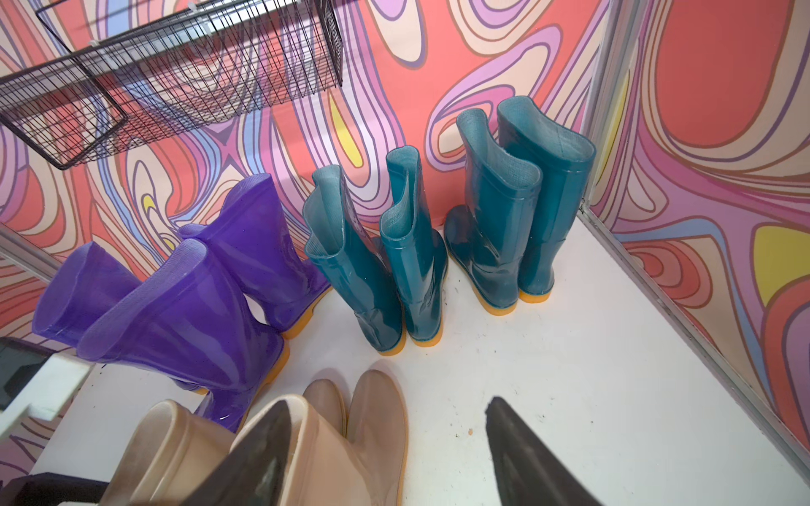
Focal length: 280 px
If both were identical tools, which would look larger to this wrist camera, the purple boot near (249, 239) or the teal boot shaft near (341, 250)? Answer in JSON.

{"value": "the teal boot shaft"}

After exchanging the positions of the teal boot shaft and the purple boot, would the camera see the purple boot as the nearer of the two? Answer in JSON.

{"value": "yes"}

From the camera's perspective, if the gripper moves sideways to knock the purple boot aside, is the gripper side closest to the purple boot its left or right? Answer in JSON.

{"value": "left"}

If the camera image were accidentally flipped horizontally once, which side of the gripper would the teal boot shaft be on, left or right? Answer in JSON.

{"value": "right"}

